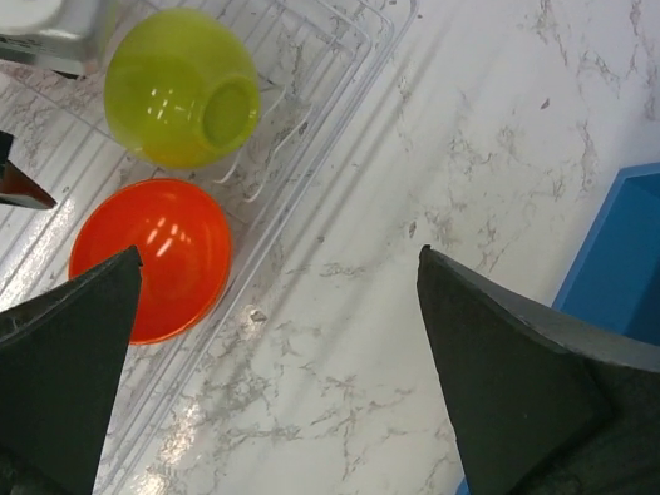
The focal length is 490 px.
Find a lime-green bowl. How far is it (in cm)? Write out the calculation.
Location: (181, 84)
Opposite edges: (181, 9), (181, 167)
Apparent size = 167 - 9 = 158 px
Real size: about 10.2 cm
Depth = focal length * real size / apparent size = 490 * 10.2 / 158 = 31.6 cm
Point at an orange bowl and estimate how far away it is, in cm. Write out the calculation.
Location: (176, 224)
Opposite edges: (106, 200), (208, 310)
Apparent size = sqrt((208 - 106)^2 + (310 - 200)^2) = 150 px
Real size: about 10.4 cm
Depth = focal length * real size / apparent size = 490 * 10.4 / 150 = 34.0 cm
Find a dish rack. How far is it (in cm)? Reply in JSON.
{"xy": [320, 13], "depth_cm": 43.2}
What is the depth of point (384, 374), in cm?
41.2
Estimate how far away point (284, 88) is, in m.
0.42
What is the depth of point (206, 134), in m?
0.31
